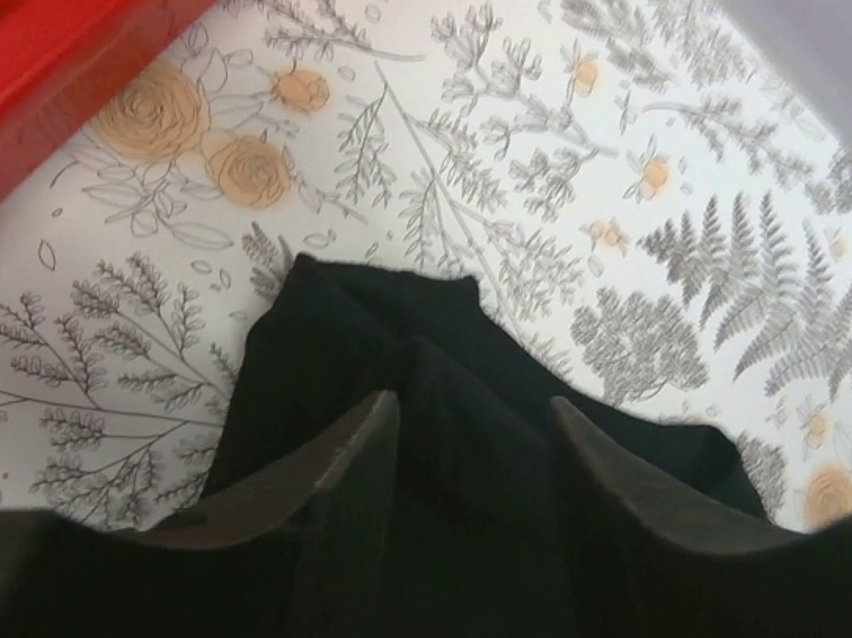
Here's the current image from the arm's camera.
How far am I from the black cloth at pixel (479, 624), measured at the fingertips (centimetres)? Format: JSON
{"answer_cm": 12.2}

